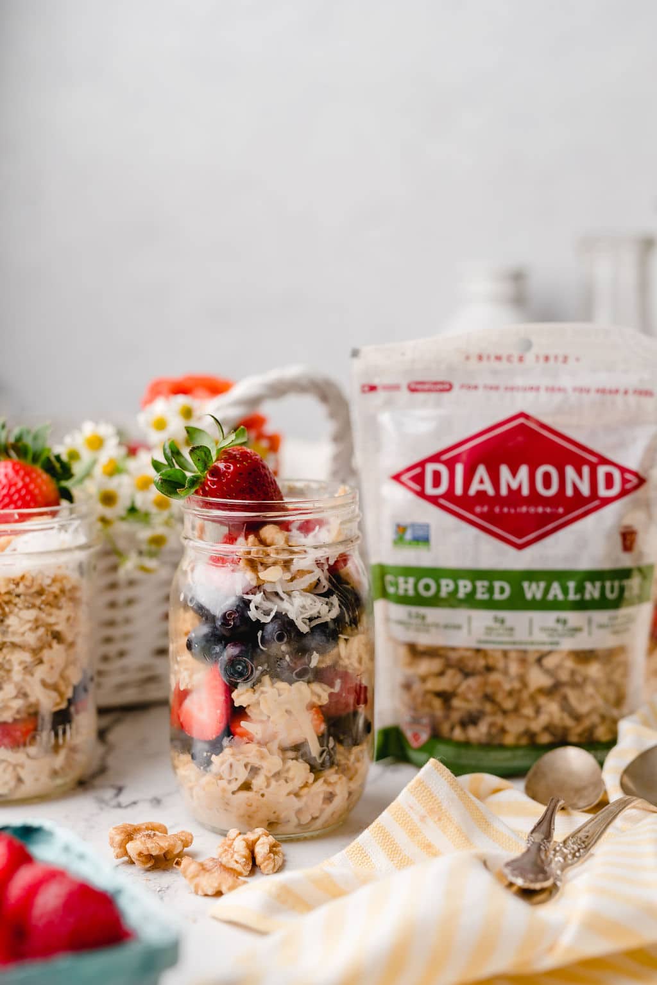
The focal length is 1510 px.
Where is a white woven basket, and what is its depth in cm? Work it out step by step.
Location: (151, 594)
Endpoints: (97, 697), (315, 375)
Apparent size = √((315 − 97)² + (697 − 375)²) = 389 px
Real size ≈ 18.0 cm
Distance from the camera = focal length × real size / apparent size = 1510 × 18.0 / 389 = 69.9 cm
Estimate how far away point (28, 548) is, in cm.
59.9
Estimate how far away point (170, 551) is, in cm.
70.0
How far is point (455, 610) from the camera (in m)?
0.650
